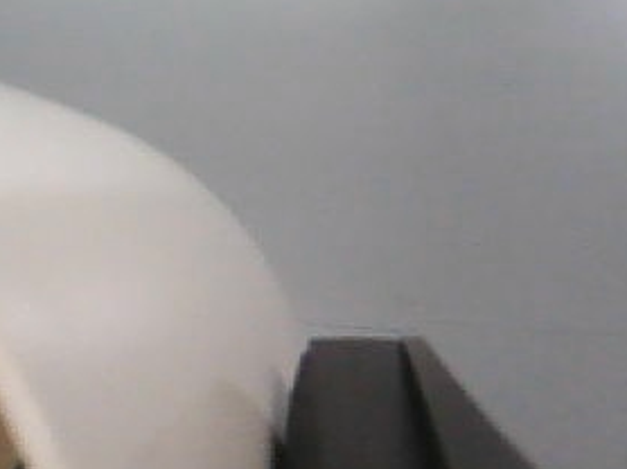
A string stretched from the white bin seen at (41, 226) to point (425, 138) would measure 1475mm.
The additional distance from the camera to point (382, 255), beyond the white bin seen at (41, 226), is 1339mm.
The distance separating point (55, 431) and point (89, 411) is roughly 5mm.
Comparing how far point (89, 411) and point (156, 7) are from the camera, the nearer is point (89, 411).
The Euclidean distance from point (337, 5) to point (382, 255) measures 513mm.
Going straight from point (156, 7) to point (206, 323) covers 1763mm.
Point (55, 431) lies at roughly 72mm from the camera.
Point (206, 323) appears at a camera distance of 102mm.
